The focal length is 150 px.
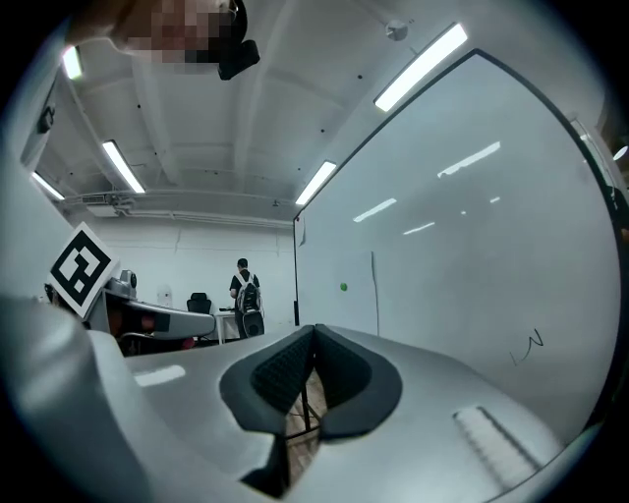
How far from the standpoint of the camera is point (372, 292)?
39.8 cm

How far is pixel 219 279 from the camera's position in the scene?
9.891 ft

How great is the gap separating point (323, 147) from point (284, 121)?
88.5 centimetres

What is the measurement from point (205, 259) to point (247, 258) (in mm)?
974

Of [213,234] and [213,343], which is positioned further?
[213,234]

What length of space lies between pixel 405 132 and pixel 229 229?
12.427 ft

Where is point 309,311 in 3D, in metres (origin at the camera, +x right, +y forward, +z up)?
(-0.030, 0.743, -0.324)

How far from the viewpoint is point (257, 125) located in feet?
6.22

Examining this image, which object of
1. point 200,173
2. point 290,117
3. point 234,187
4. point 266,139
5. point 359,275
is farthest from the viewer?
point 234,187

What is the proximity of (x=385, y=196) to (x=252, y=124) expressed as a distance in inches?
105.63

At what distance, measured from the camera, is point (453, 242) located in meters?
0.23

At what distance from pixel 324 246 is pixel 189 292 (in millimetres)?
3624

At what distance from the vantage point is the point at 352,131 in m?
2.11

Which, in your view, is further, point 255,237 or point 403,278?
point 255,237

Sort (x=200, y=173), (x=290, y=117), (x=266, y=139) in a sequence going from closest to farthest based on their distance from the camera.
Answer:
(x=290, y=117) → (x=266, y=139) → (x=200, y=173)

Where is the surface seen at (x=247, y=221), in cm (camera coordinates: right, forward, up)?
(-151.0, 311.7, 63.9)

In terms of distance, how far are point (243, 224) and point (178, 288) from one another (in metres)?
2.11

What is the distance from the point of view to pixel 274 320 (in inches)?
129.09

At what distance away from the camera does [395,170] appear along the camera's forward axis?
0.34 meters

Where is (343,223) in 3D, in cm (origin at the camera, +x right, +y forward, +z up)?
(10.5, 53.2, 9.7)

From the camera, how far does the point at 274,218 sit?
11.789 ft

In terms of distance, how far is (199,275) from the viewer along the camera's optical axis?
2.84m
